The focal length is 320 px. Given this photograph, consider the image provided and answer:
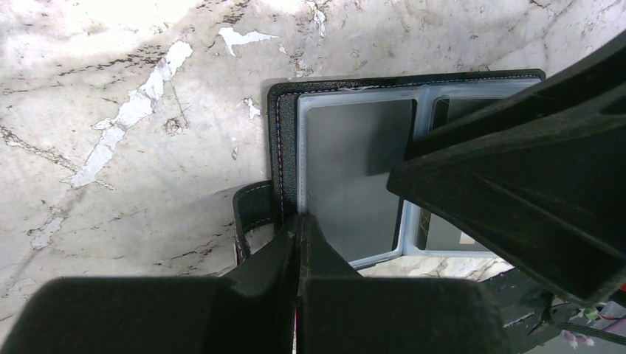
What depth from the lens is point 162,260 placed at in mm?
136

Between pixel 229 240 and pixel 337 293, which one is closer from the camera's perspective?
pixel 337 293

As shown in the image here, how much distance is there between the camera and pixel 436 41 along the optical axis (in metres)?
0.148

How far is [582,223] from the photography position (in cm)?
10.0

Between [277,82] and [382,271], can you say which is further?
[382,271]

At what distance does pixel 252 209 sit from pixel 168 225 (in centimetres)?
3.5

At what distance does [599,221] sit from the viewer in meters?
0.097

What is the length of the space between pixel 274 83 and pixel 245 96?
1.2 cm

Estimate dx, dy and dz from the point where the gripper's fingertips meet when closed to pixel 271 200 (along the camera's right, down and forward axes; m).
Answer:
(-0.013, -0.010, -0.006)

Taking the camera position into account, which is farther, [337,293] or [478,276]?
[478,276]

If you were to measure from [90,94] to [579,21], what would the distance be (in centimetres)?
24.4

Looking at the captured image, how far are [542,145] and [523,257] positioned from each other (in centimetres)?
4.2

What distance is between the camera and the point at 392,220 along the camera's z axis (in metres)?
0.169

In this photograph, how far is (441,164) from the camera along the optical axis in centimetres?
12.3

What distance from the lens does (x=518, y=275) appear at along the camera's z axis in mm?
268

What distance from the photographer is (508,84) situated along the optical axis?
156 millimetres

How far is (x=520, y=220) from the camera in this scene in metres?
0.114

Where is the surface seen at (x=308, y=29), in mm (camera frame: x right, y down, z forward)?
(-3, -58, 123)

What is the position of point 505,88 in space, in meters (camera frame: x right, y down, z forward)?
(0.093, -0.046, 0.155)

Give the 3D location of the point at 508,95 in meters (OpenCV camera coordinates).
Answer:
(0.095, -0.042, 0.156)

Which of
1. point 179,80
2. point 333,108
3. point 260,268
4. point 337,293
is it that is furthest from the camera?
point 333,108

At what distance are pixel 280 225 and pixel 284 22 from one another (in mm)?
84

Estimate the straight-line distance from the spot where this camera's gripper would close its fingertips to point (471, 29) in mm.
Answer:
123

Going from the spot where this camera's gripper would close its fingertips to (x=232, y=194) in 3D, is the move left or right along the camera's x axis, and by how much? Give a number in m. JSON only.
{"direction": "left", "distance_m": 0.028}

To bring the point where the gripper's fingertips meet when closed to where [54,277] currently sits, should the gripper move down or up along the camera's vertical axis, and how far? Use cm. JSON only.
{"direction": "down", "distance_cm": 1.8}

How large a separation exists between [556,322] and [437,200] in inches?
11.45

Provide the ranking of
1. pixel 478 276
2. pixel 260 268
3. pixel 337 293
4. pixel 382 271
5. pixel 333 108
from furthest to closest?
pixel 478 276 > pixel 382 271 > pixel 333 108 > pixel 260 268 > pixel 337 293
